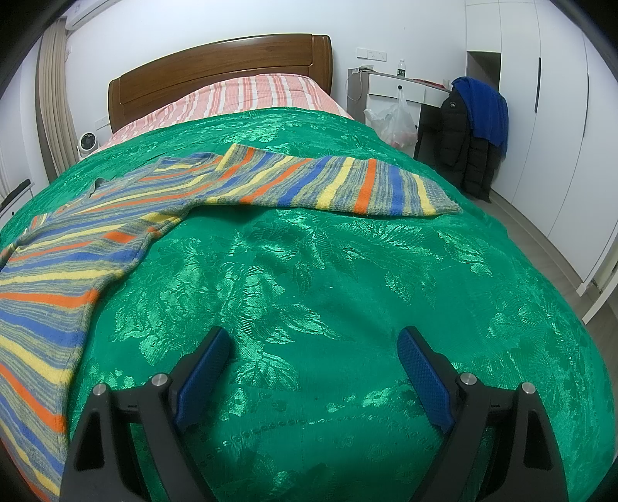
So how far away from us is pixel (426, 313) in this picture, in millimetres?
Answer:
around 109 mm
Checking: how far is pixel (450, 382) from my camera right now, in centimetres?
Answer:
around 6.4 cm
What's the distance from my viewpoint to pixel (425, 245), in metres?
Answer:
around 0.140 m
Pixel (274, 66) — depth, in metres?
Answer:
around 1.256 m
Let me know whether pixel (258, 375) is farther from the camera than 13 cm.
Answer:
no
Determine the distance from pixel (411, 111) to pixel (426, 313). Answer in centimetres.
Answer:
around 169.4 cm
